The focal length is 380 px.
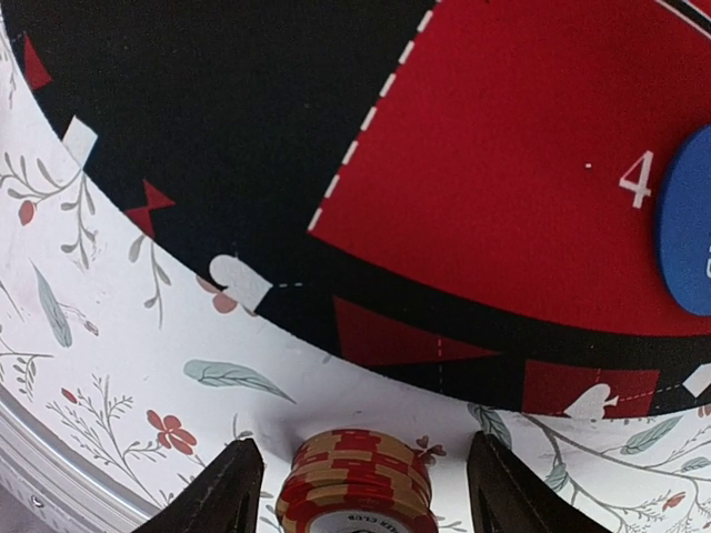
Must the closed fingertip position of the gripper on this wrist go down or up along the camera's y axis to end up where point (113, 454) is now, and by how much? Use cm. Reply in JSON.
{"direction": "down", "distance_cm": 2.3}

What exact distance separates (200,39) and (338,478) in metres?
0.10

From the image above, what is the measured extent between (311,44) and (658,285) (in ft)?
0.31

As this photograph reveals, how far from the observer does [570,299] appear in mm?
75

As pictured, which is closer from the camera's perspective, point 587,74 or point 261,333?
point 587,74

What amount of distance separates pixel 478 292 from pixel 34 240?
0.13 meters

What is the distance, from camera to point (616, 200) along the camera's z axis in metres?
0.07

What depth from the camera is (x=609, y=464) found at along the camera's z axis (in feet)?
0.30

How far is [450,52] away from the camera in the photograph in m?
0.06

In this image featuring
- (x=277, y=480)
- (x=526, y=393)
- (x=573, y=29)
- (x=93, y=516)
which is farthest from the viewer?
(x=93, y=516)

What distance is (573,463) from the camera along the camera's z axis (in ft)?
0.30

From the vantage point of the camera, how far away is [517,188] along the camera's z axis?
7.0 centimetres

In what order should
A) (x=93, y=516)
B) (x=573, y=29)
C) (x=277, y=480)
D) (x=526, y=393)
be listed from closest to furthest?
(x=573, y=29), (x=526, y=393), (x=277, y=480), (x=93, y=516)

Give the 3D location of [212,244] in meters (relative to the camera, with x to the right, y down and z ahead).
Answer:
(-0.032, -0.004, 0.081)

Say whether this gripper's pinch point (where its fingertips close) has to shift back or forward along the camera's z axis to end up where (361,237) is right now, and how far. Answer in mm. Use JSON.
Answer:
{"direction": "back", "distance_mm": 17}

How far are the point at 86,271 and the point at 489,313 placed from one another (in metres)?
0.11

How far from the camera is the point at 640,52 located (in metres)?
0.06

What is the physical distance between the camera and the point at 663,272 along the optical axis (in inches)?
2.64

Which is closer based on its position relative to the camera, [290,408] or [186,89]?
[186,89]

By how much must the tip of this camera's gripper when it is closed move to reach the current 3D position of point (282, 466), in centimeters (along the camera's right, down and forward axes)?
(-2.4, 0.9, 1.0)

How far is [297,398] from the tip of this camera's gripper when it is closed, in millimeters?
25

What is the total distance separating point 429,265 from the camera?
0.252ft

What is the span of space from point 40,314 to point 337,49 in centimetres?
12.6

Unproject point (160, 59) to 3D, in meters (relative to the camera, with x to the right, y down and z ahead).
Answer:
(-0.044, -0.046, 0.069)

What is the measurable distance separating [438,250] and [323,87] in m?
0.04

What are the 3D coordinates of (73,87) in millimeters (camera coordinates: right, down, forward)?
(-74, -46, 72)

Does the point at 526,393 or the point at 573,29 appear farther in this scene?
the point at 526,393
